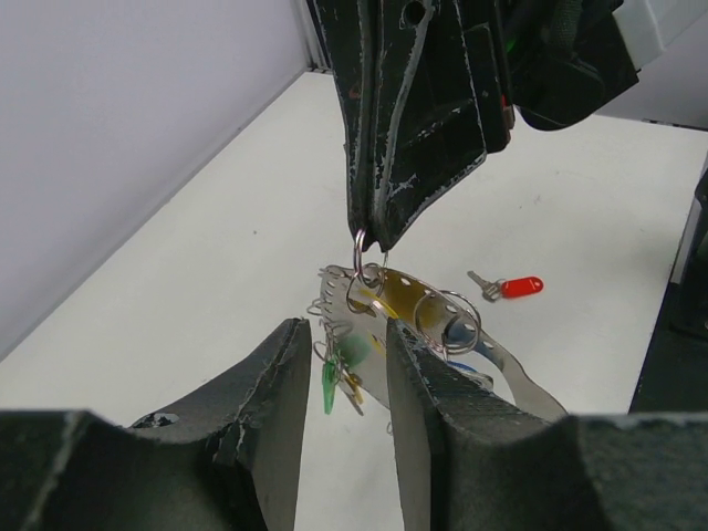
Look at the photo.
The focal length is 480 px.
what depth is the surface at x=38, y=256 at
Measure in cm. 65.4 cm.
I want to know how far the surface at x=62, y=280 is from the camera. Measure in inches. 27.3 in.
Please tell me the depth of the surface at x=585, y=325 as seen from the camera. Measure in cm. 50.4 cm.
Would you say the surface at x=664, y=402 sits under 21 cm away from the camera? No.
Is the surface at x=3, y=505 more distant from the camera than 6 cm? No.
